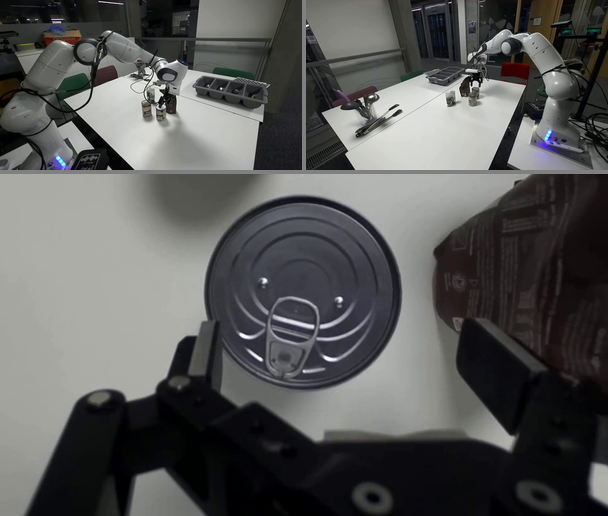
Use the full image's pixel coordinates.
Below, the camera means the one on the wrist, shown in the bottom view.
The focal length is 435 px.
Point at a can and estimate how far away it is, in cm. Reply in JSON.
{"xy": [304, 262], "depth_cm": 16.6}
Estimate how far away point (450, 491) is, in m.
0.077
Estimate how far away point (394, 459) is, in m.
0.085
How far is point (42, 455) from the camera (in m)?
0.294
